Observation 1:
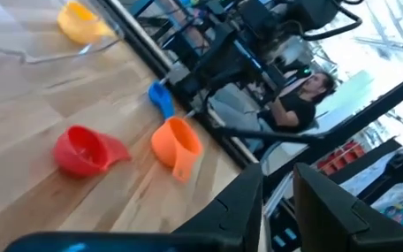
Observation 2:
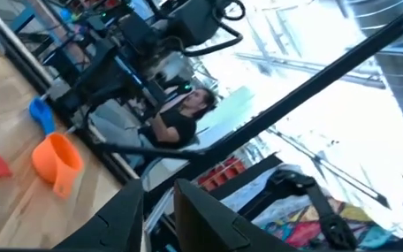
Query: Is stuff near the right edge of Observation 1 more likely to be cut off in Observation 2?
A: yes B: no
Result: B
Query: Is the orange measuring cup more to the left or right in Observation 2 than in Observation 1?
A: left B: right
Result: A
